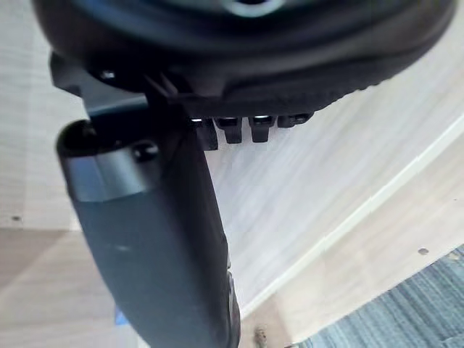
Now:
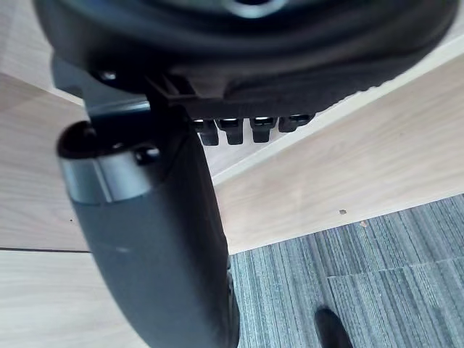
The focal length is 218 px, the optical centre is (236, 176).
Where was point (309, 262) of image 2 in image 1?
[407, 326]
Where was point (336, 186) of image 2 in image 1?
[398, 222]
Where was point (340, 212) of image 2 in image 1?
[420, 252]
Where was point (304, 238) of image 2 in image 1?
[386, 296]
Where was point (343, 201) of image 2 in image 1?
[416, 237]
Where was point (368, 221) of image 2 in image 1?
[458, 251]
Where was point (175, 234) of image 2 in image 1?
on the gripper
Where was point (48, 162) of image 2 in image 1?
[76, 304]
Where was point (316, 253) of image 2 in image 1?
[411, 312]
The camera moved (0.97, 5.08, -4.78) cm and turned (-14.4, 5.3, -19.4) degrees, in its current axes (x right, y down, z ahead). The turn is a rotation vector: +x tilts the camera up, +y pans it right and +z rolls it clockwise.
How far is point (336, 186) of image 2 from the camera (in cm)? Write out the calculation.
In image 1: (398, 222)
Lens distortion: small
Without the rotation = (398, 222) rotated by (14.4, -5.3, 19.4) degrees = (350, 209)
Shift in y = 209 - 186 = 23 px
Pixels from centre = 209 - 176 = 33 px
Depth = (focal length * move down - pixels from centre * move ahead) / shift = (218 * 5.08 - 33 * (-4.78)) / 23 = (1107.44 - (-157.74)) / 23 = 1265.18 / 23 = 55.0 cm
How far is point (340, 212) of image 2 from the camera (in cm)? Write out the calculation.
In image 1: (420, 252)
Lens distortion: small
Without the rotation = (420, 252) rotated by (14.4, -5.3, 19.4) degrees = (354, 238)
Shift in y = 238 - 212 = 26 px
Pixels from centre = 238 - 176 = 62 px
Depth = (focal length * move down - pixels from centre * move ahead) / shift = (218 * 5.08 - 62 * (-4.78)) / 26 = (1107.44 - (-296.36)) / 26 = 1403.8 / 26 = 54.0 cm
